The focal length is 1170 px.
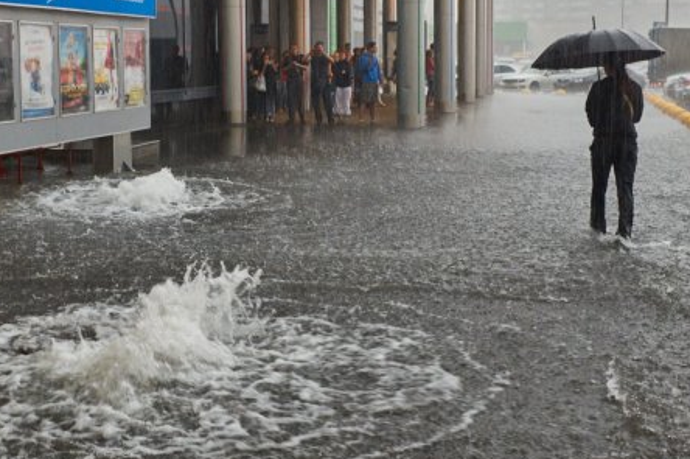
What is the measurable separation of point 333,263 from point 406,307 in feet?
5.11

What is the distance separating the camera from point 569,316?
7.16m

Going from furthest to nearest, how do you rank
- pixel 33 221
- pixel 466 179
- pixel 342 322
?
pixel 466 179 > pixel 33 221 > pixel 342 322

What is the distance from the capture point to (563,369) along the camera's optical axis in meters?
5.98

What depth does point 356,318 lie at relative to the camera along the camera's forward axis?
7.08m

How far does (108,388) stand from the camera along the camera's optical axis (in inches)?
216

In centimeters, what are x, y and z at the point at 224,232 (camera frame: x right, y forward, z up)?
(-107, 1042, -3)

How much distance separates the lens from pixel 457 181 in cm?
1451

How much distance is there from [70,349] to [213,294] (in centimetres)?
141

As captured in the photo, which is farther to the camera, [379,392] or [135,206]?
[135,206]

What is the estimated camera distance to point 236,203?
12475 millimetres

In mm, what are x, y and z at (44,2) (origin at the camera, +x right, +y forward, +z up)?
(-3439, 13335, 2595)

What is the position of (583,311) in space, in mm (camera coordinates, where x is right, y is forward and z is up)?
(1481, 7281, -511)

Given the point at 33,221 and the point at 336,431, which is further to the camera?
the point at 33,221

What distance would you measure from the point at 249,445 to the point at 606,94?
246 inches

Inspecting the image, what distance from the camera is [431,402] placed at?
5402 millimetres

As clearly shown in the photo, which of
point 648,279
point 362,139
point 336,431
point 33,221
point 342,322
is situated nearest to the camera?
point 336,431

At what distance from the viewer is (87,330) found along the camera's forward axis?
6.73 meters

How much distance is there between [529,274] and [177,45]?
17.7m

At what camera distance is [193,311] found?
6683 mm

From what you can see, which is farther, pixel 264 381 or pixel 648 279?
pixel 648 279

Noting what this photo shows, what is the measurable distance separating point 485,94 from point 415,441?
4140cm

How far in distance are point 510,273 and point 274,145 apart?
1213cm
